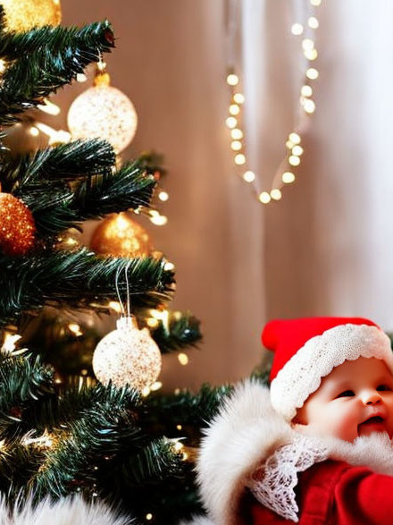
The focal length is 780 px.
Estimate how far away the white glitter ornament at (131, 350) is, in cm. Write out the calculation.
Edge pixels: (130, 316), (131, 388)
Physical size ≈ 9.2 cm
Size in the image = √((131 - 130)² + (388 - 316)²) = 72 px
Depth = focal length × physical size / size in the image = 780 × 9.2 / 72 = 99.7 cm
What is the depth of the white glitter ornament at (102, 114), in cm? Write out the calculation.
Edge pixels: (109, 75), (69, 133)
Physical size ≈ 10.0 cm
Size in the image = √((109 - 69)² + (133 - 75)²) = 70 px
Depth = focal length × physical size / size in the image = 780 × 10.0 / 70 = 111.4 cm
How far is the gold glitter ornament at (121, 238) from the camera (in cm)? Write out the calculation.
Edge pixels: (90, 243), (150, 243)
Physical size ≈ 9.1 cm
Size in the image = 150 - 90 = 60 px
Depth = focal length × physical size / size in the image = 780 × 9.1 / 60 = 118.3 cm
